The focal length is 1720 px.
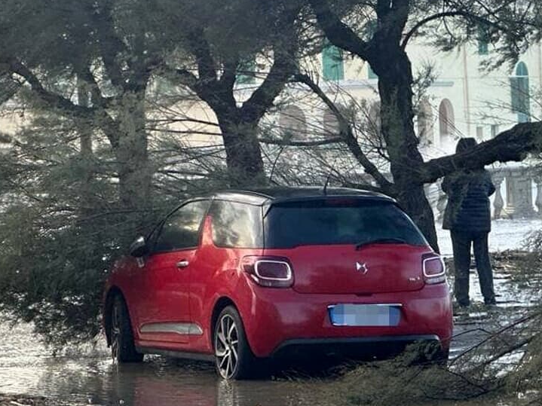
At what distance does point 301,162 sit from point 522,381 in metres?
6.74

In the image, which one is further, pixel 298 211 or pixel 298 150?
pixel 298 150

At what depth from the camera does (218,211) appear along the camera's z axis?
43.7 feet

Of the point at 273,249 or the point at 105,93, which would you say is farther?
the point at 105,93

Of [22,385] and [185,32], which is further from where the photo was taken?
[185,32]

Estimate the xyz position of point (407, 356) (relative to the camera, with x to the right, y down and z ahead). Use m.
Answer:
(0.87, 0.99, 11.05)

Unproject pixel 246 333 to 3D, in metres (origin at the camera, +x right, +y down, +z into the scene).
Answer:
(-0.17, 0.93, 12.32)

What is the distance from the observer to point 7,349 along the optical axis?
639 inches

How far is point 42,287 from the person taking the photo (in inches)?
592

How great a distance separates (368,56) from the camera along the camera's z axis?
17882 mm

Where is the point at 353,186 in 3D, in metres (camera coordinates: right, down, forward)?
(0.80, -0.16, 16.72)

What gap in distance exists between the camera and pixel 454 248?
64.2 ft

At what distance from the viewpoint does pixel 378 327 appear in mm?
12318

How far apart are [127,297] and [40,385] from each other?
178 cm

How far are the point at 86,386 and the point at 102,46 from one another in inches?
285

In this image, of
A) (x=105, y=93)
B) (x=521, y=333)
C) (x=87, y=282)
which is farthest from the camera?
(x=105, y=93)

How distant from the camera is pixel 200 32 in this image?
664 inches

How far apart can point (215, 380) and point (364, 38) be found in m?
5.87

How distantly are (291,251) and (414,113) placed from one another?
5.07 meters

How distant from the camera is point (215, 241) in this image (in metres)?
13.1

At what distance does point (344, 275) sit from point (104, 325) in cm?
328

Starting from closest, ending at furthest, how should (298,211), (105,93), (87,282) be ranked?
1. (298,211)
2. (87,282)
3. (105,93)

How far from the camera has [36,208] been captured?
50.5 feet
